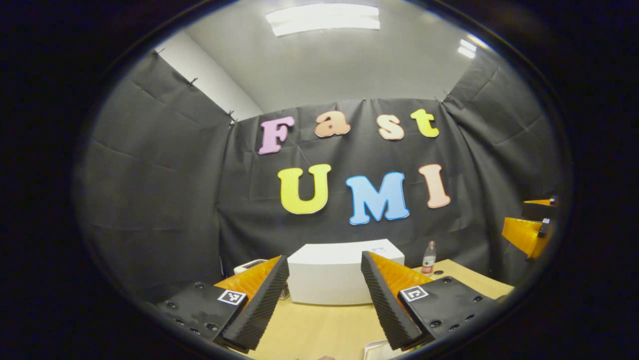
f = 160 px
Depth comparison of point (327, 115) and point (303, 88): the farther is point (303, 88).
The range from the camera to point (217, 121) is 1.09 m.
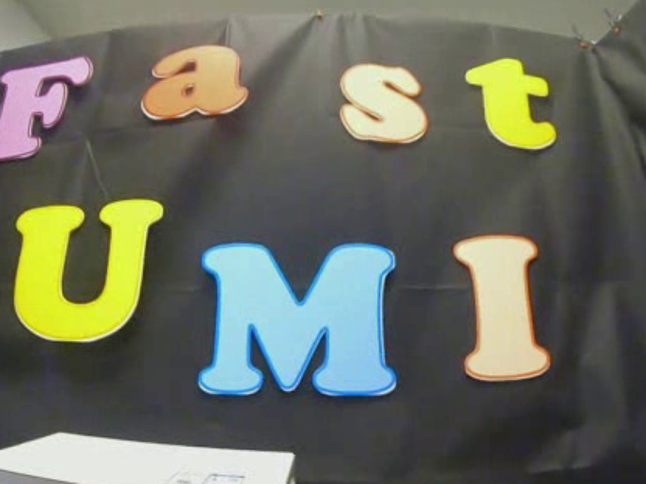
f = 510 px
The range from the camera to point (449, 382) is 0.82 m.
